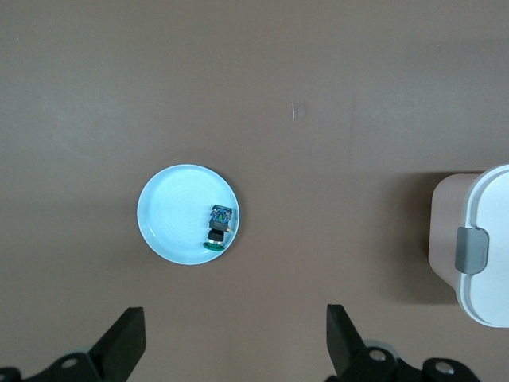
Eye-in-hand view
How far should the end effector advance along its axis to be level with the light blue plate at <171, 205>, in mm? 408 mm more.
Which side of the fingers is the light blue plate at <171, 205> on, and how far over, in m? 0.149 m to the left to line up with the light blue plate at <171, 205>.
